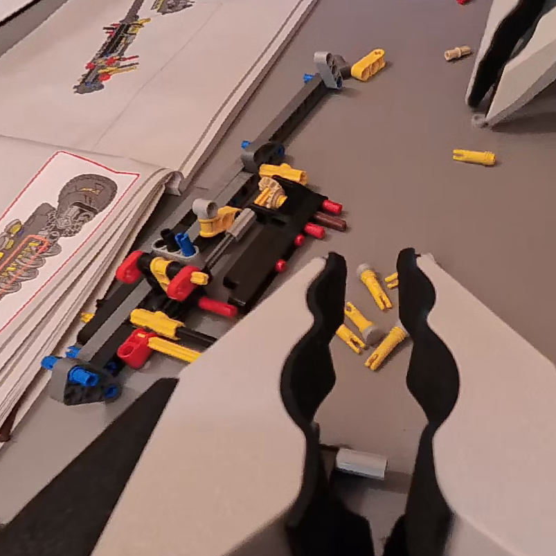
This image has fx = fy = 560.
| the spot at pixel <385, 145>/the spot at pixel <151, 437> farther from lens | the spot at pixel <385, 145> |
| the spot at pixel <245, 183> vs the spot at pixel <196, 482> depth delta | 204 millimetres |
| distance from the spot at pixel <315, 121> to the spot at pixel <473, 507> | 274 millimetres |
| the spot at pixel <473, 507> range from camera | 67 millimetres |
| the spot at pixel <194, 270> distance from the spot at pixel <196, 482> | 151 millimetres |
| measured depth of the spot at pixel <194, 270> | 225 millimetres |
